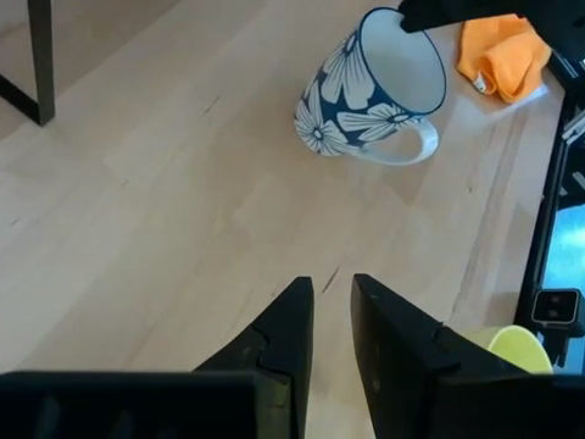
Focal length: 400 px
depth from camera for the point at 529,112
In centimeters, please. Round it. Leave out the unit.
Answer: 58
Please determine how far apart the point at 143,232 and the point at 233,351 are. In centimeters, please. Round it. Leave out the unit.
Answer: 22
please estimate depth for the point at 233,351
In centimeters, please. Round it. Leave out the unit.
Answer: 6
